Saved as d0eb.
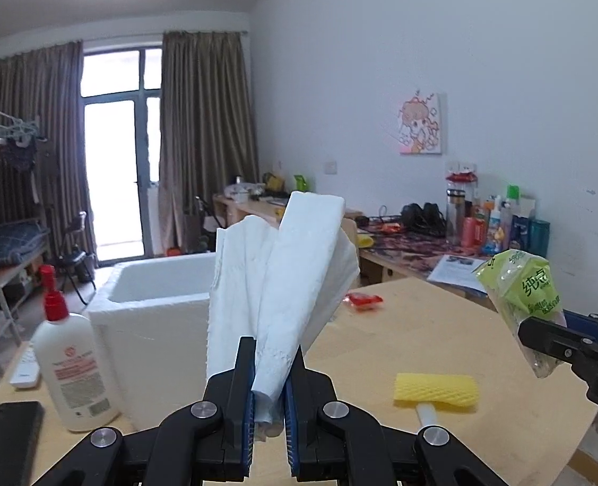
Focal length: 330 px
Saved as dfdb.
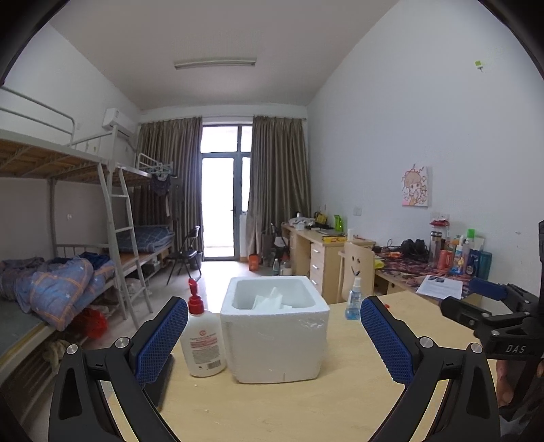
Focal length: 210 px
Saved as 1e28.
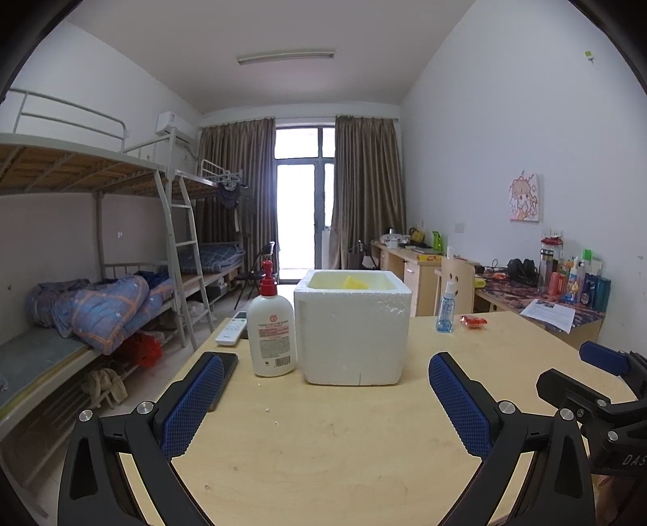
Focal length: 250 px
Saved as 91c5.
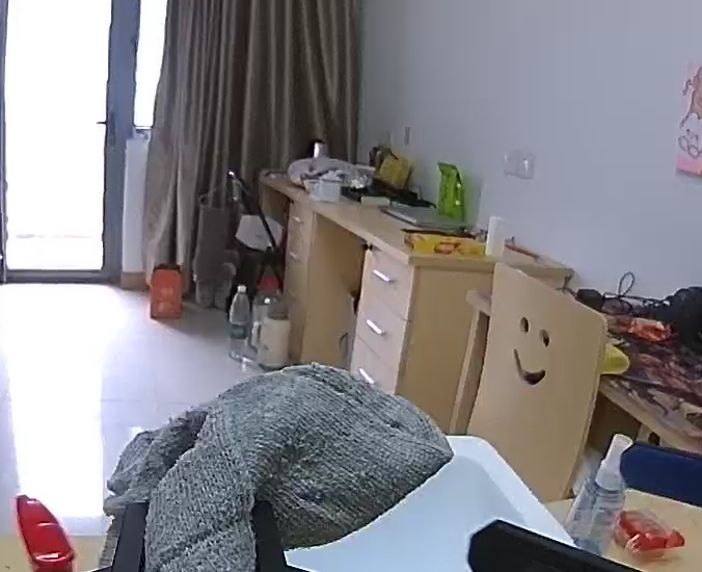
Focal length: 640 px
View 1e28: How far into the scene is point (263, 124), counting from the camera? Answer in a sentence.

Point (263, 124) appears at a camera distance of 334.0 cm.

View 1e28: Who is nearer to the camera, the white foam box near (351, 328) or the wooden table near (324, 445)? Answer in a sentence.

Measured from the camera, the closer of the white foam box near (351, 328) and the wooden table near (324, 445) is the wooden table.

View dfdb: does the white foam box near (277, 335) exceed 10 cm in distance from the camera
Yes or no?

Yes

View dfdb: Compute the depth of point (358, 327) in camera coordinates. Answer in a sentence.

From where the picture was taken, point (358, 327) is about 50.8 cm away.

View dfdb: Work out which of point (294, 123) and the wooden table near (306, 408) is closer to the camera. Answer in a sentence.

The nearer to the camera, of point (294, 123) and the wooden table near (306, 408), is the wooden table near (306, 408).

